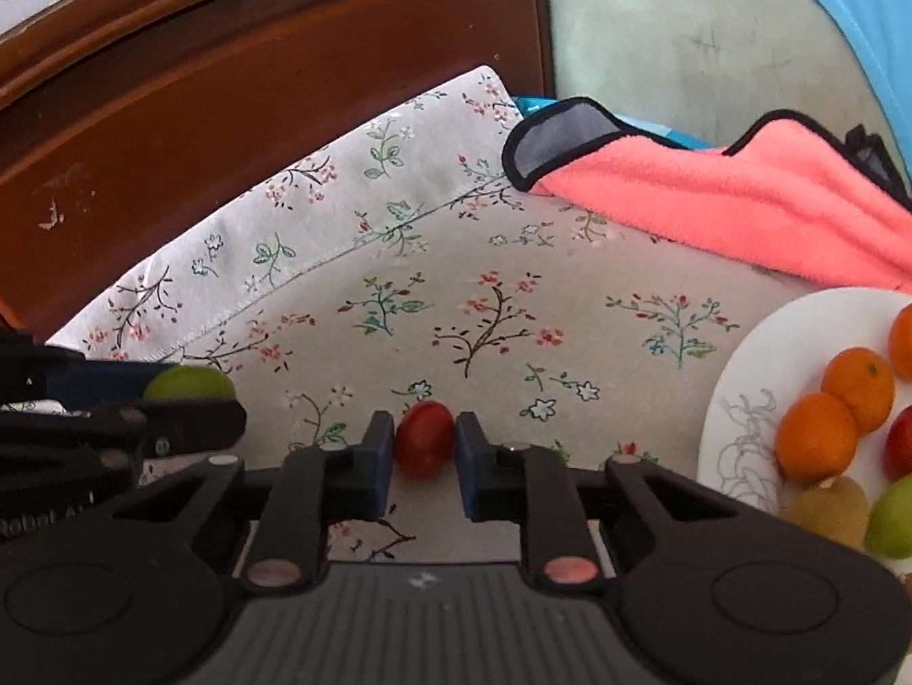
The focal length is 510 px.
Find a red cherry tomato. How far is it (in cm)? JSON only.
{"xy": [425, 447], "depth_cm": 16.0}
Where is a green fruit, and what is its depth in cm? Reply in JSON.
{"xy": [188, 384], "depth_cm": 16.1}
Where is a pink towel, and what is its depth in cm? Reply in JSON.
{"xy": [734, 196], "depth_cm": 21.0}
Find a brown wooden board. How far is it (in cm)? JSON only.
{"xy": [192, 108], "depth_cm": 23.9}
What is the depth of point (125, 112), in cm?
21.7
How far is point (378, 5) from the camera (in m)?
0.27
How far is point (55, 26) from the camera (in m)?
0.16
